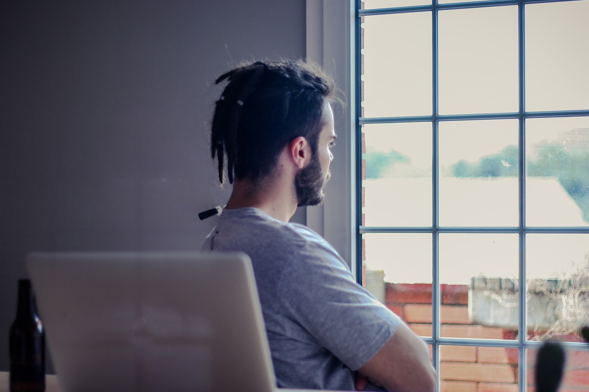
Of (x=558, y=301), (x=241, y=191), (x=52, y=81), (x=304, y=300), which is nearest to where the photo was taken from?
(x=304, y=300)

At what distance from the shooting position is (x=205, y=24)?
2.76 meters

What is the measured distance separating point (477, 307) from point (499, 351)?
0.52 feet

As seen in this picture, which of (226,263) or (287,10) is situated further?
(287,10)

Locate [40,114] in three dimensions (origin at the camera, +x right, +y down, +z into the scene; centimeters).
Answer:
(-96, -31, 296)

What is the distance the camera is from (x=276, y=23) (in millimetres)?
2683

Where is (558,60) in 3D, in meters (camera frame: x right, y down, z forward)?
(0.84, -0.43, 2.52)

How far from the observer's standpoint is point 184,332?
3.69 feet

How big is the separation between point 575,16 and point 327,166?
1.07 m

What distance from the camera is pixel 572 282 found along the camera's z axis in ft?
8.15

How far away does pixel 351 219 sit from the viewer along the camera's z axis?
266 centimetres

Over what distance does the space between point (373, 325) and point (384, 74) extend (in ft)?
4.45

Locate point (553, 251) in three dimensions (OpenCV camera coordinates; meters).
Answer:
(0.83, 0.18, 2.50)

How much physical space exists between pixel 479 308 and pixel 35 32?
194 centimetres

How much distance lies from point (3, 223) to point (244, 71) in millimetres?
1495

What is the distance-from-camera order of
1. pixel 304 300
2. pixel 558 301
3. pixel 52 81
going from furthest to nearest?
pixel 52 81
pixel 558 301
pixel 304 300

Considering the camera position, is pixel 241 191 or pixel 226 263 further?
pixel 241 191

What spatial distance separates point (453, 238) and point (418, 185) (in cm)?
21

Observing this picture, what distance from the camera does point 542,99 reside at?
8.32ft

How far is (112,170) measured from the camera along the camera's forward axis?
2848 mm

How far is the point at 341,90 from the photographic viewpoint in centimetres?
268

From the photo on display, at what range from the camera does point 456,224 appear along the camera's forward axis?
2.60 meters

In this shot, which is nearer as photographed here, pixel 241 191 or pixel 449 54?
pixel 241 191
